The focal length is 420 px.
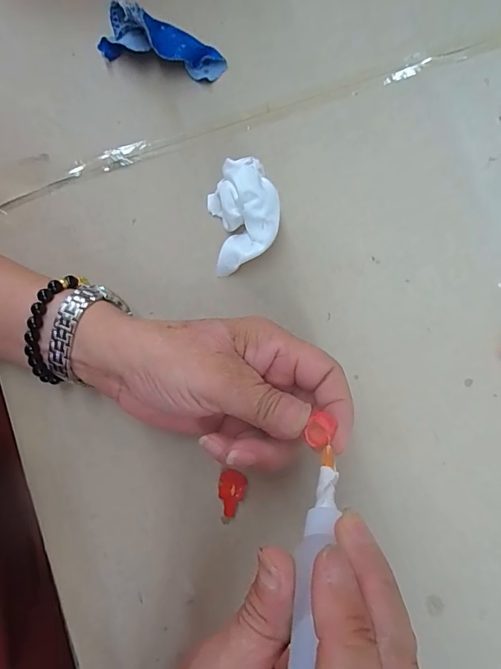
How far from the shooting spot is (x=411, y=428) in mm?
277

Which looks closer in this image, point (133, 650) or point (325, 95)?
point (133, 650)

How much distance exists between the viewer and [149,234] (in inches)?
11.68

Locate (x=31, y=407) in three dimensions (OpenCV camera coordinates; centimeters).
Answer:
(-14.7, 4.8, 27.8)

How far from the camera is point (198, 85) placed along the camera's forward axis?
321 millimetres

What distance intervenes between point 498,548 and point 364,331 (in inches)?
6.17

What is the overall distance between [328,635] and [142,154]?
11.94 inches

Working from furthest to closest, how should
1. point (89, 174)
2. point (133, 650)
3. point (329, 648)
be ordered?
point (89, 174) → point (133, 650) → point (329, 648)

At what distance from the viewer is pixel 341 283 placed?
29.1 cm

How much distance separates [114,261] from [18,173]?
0.10m

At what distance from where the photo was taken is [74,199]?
302 millimetres

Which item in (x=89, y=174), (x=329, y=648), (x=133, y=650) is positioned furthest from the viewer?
(x=89, y=174)

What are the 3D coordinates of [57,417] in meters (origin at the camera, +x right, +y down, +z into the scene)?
(-0.129, 0.055, 0.278)

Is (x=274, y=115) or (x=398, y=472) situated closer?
(x=398, y=472)

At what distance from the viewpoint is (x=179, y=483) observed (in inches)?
10.51

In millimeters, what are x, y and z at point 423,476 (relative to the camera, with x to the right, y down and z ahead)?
(109, 90, 271)

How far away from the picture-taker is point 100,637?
25.9 centimetres

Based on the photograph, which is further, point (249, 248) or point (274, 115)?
point (274, 115)

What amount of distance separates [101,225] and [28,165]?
0.236 ft

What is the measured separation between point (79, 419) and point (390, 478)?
205 millimetres

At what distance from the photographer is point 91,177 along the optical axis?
0.996 feet

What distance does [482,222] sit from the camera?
0.31m

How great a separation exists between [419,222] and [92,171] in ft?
0.78
